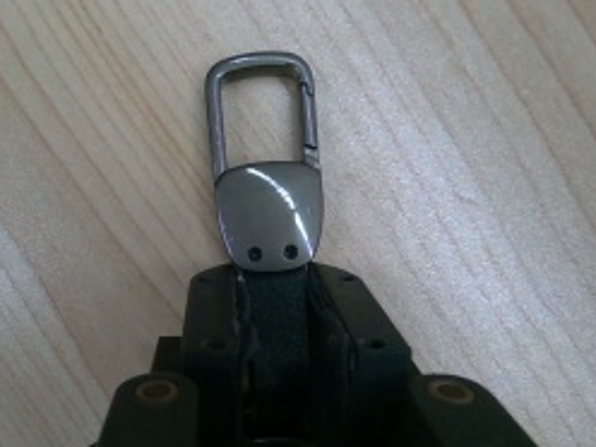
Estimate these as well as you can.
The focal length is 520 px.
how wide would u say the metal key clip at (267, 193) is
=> 22mm
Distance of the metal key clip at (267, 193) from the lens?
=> 85mm
